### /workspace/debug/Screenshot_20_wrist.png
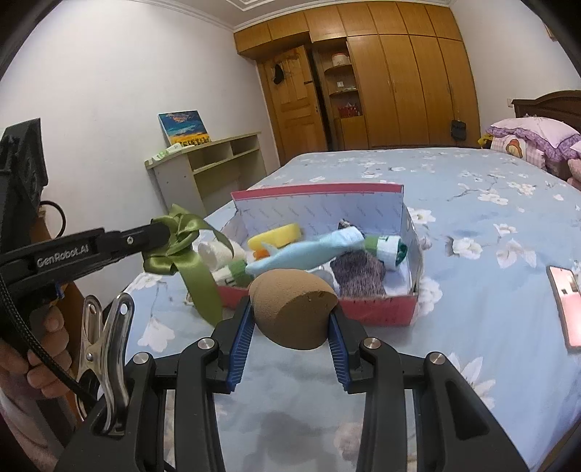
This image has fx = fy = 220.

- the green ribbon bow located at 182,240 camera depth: 0.17 m
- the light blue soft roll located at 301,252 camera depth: 0.22 m
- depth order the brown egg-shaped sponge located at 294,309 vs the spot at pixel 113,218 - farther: the spot at pixel 113,218
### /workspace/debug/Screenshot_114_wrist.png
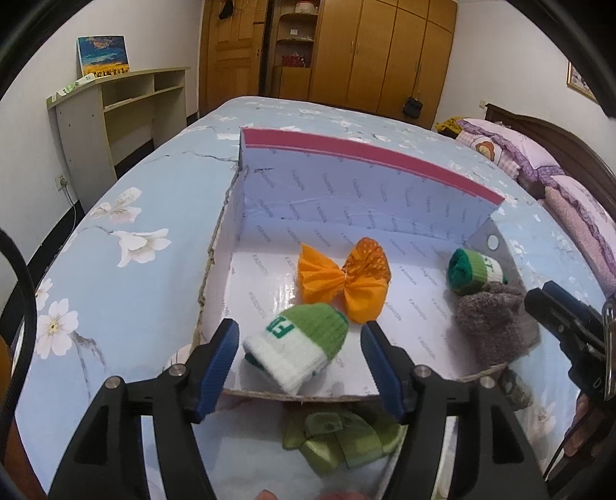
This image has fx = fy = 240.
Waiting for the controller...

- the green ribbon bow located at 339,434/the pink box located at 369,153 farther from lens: the pink box
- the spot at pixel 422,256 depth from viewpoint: 0.22 m
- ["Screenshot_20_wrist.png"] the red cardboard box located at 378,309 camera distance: 0.19 m
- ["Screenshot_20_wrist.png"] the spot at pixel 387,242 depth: 0.25 m
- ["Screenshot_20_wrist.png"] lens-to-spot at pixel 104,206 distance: 1.01 m
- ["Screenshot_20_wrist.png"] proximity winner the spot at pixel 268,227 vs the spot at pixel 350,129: the spot at pixel 268,227
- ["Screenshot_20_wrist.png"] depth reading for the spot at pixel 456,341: 0.16 m
